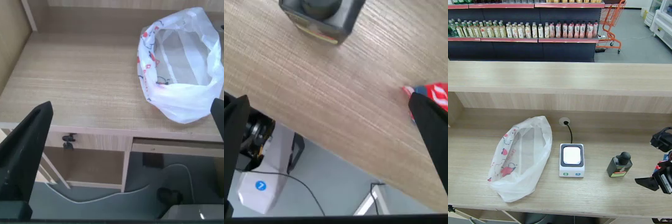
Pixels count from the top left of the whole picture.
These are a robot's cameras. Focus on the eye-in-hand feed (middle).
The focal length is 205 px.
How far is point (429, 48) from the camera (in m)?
0.251
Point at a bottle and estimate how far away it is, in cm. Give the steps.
Position in the image: (319, 15)
Endpoints: (303, 10), (337, 10)
Apparent size = 337 - 303 = 34 px
Physical size: about 2.6 cm
Distance from the camera = focal length * physical size / apparent size = 205 * 2.6 / 34 = 15.7 cm
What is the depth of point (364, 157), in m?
0.289
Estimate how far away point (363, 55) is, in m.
0.258
